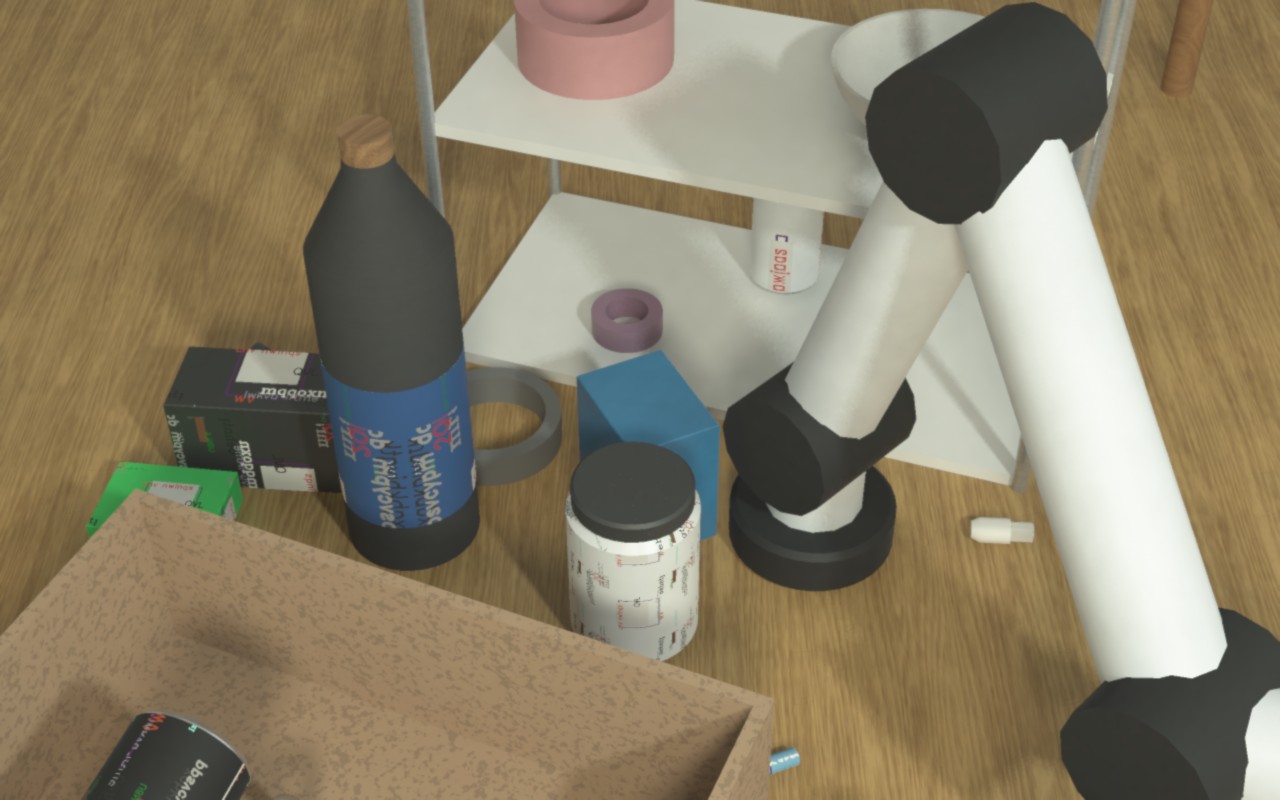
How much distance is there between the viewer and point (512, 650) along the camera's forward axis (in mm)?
974

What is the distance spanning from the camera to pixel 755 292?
1.356m

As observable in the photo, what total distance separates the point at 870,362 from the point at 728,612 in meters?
0.211

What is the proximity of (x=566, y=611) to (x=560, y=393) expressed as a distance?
0.211 meters

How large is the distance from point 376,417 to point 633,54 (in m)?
0.310

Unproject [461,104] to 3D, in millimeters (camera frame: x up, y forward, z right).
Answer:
(200, 1195, -121)

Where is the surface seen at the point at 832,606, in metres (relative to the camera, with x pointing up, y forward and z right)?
(-0.132, 1.129, 0.123)

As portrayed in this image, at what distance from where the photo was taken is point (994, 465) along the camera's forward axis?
1.212 metres

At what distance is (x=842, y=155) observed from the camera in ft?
3.760

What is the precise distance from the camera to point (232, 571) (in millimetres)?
1039

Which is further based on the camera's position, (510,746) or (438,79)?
(438,79)

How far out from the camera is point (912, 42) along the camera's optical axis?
3.936 ft

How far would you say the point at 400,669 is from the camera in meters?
1.032

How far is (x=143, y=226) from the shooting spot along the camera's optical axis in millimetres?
1441

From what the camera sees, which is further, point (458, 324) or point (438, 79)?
point (438, 79)

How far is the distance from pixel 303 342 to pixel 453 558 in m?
0.259

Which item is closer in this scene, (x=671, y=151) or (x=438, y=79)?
(x=671, y=151)

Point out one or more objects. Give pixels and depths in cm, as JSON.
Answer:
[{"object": "bottle", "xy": [392, 357], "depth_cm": 103.4}]
